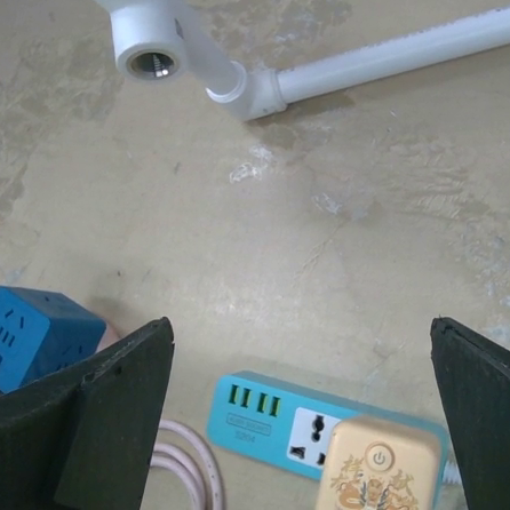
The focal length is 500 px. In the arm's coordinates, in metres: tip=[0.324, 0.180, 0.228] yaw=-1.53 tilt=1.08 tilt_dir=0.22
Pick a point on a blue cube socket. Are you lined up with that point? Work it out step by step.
Blue cube socket: pixel (37, 333)
Spot straight below the gripper: (400, 350)
Offset right in the picture ≈ -0.230 m
Offset up in the picture ≈ 0.010 m
Picture right, in the arm's axes = (cos(yaw), sin(yaw)) = (cos(-1.53), sin(-1.53)) = (0.041, -0.999)
Picture up, in the arm's axes = (-sin(yaw), cos(yaw)) = (0.999, 0.041)
Move = offset right × picture right + offset up × picture up = -0.230 × (0.041, -0.999) + 0.010 × (0.999, 0.041) = (0.001, 0.230) m
Goal = tip + move = (0.324, 0.180) + (0.001, 0.230) = (0.325, 0.410) m
Distance to move = √(0.001² + 0.230²) = 0.230 m
Lined up (within 0.02 m)? 0.230 ≥ 0.02, so no
